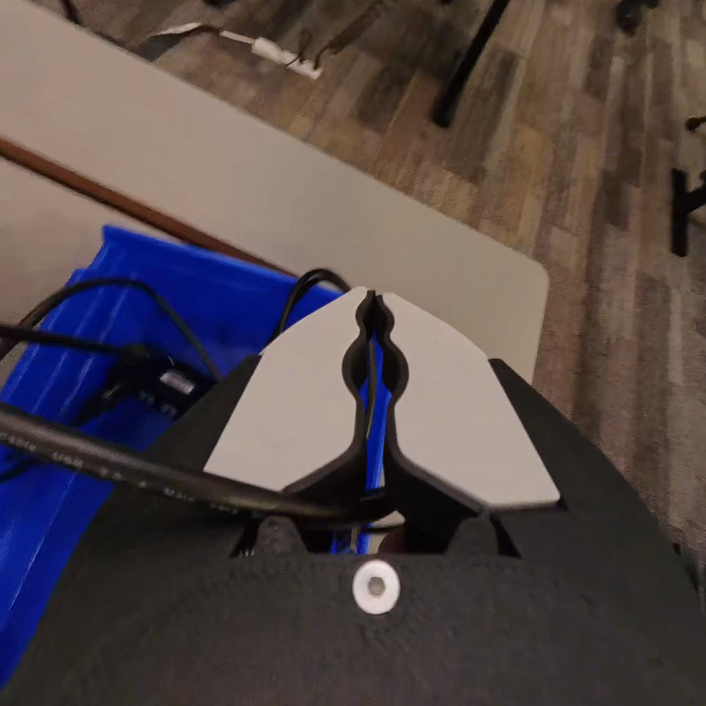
**Please report the distance between the lens and the spot at pixel 356,430.**
3 inches

**Say the depth of the spot at pixel 425,541.**
10 inches

**In three-dimensional space, how far apart are the spot at pixel 356,430 and the spot at pixel 464,207?**
63 inches

